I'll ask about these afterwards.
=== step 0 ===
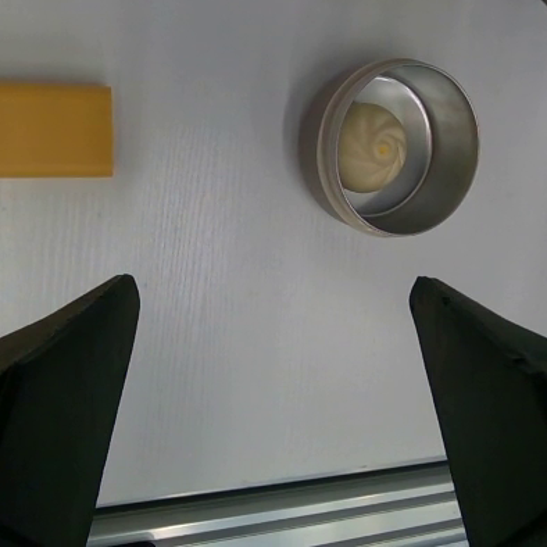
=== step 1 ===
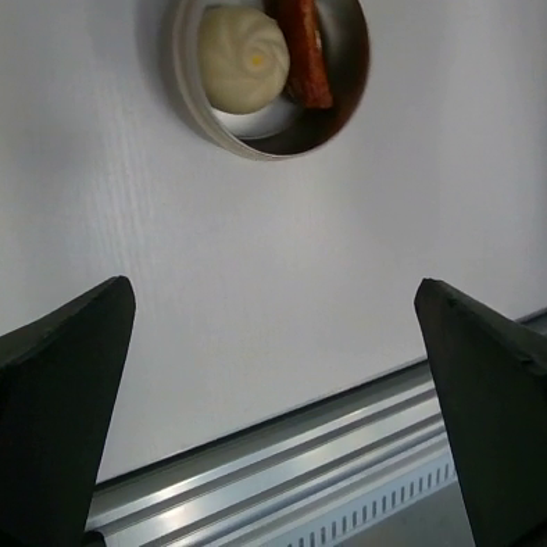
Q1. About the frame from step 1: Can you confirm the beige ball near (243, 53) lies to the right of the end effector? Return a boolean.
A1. False

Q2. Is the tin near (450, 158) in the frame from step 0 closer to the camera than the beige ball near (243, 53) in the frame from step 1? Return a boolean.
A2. False

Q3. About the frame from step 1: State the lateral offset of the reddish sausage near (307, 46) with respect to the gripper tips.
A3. Right by 1.3 cm

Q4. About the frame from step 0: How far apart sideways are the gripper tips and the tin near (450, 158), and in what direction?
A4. Right by 11.8 cm

